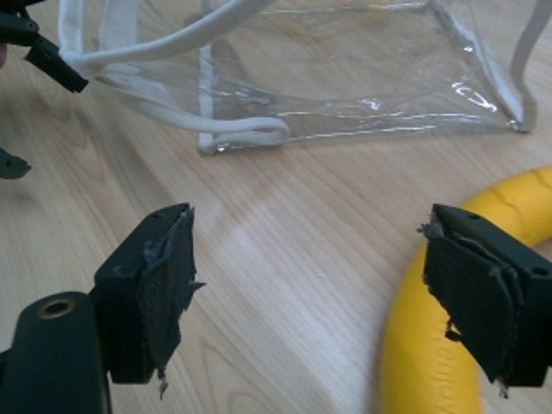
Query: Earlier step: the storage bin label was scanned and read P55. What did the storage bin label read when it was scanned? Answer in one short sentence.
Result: The storage bin label read P55.
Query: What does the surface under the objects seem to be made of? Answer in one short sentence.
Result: It seems to be made of wood or a wood-effect laminate.
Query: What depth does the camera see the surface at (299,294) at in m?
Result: ~0.210 meters
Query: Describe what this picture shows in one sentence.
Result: A gripper's two worn black jaws are held over a light wood-grain surface, with a clear plastic bag with white trim at the top and a curved yellow object on the right.
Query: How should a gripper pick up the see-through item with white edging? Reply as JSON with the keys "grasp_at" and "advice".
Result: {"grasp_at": "white edging or strap", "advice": "Close gently on the white part and lift slowly, since the clear sheet is thin and flexible."}
